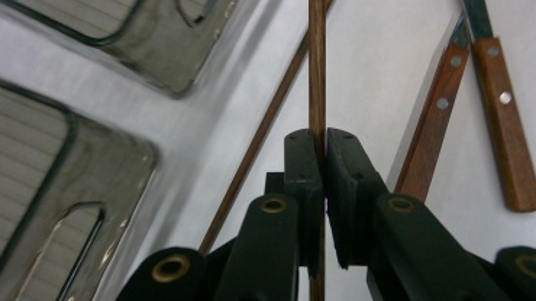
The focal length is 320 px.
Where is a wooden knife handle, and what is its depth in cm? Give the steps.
Location: (510, 151)
Opposite edges: (483, 40), (526, 209)
Apparent size = sqrt((526 - 483)^2 + (209 - 40)^2) = 174 px
True size ≈ 9.5 cm
Distance from the camera = focal length * true size / apparent size = 320 * 9.5 / 174 = 17.5 cm
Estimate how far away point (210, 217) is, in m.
0.177
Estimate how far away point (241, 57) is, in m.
0.193
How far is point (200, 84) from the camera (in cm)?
19.0
